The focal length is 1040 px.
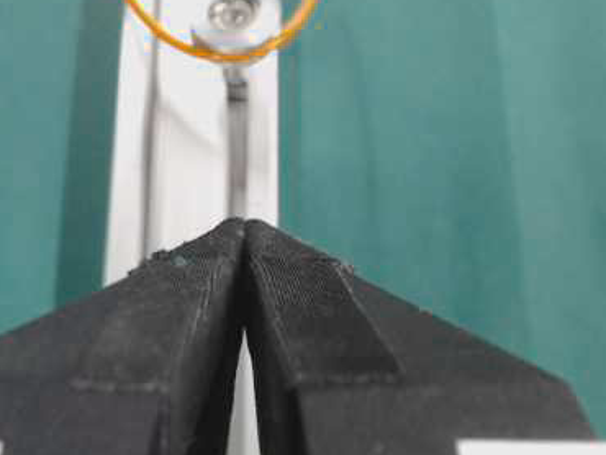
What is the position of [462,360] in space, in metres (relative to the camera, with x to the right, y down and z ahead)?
(0.010, 0.009, 0.068)

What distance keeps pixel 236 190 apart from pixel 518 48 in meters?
0.134

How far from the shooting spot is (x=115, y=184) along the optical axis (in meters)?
0.386

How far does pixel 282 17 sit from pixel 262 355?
0.345m

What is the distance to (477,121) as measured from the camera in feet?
1.355

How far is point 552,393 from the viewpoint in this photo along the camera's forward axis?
2.43 inches

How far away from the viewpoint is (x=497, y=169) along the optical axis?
404 mm

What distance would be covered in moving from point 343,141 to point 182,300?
330 millimetres

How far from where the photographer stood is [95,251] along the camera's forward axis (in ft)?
1.261

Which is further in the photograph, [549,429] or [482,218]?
[482,218]

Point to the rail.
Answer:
[202,66]

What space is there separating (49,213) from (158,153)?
1.85 inches

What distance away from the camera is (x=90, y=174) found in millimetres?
398

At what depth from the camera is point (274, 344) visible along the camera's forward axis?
7.4 centimetres

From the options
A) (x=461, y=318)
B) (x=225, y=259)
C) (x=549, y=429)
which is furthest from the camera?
(x=461, y=318)

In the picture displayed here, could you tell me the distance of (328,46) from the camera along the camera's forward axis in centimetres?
42.6

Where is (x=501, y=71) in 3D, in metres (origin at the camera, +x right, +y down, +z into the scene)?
(0.080, -0.063, 0.424)

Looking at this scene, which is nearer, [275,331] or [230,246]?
[275,331]
